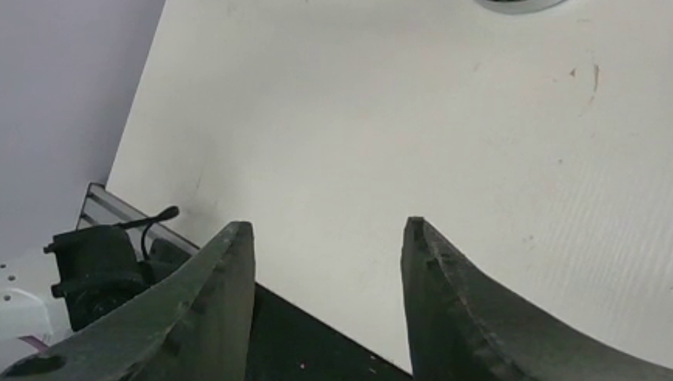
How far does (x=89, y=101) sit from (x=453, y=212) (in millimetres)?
589

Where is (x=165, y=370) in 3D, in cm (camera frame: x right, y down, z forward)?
(-1.9, 2.0, 7.4)

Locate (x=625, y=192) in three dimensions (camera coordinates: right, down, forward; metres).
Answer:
(0.175, 0.001, 0.405)

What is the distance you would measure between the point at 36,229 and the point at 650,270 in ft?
2.521

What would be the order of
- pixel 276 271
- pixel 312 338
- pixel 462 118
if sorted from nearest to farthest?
pixel 462 118 < pixel 312 338 < pixel 276 271

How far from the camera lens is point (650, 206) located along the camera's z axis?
39.3 centimetres

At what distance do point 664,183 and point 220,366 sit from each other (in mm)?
356

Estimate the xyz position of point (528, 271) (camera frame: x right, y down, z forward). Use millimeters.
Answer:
(125, 53, 442)

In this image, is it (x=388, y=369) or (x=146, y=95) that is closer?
(x=388, y=369)

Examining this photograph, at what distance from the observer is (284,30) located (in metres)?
0.676

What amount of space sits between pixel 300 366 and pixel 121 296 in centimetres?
17.1

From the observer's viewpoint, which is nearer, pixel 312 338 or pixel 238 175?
pixel 312 338

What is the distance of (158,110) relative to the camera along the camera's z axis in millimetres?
827

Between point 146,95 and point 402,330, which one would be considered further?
point 146,95

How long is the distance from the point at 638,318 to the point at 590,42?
0.585 ft

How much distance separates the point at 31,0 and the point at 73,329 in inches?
17.13

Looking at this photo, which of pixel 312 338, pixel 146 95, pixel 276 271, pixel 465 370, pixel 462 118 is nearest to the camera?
pixel 465 370

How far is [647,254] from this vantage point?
1.281 feet

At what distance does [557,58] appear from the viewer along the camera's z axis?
0.452 metres

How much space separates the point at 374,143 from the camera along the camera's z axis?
0.558m

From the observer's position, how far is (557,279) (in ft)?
1.398

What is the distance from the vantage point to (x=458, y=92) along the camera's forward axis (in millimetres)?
506

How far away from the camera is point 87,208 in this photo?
910mm
